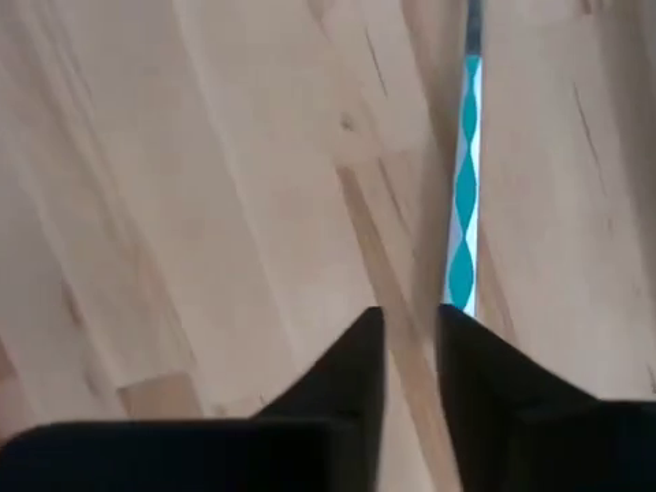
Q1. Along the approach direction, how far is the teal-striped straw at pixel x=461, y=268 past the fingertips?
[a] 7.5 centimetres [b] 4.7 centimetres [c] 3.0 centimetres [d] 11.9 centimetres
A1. [a]

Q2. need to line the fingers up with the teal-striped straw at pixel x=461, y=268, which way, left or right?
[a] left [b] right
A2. [b]

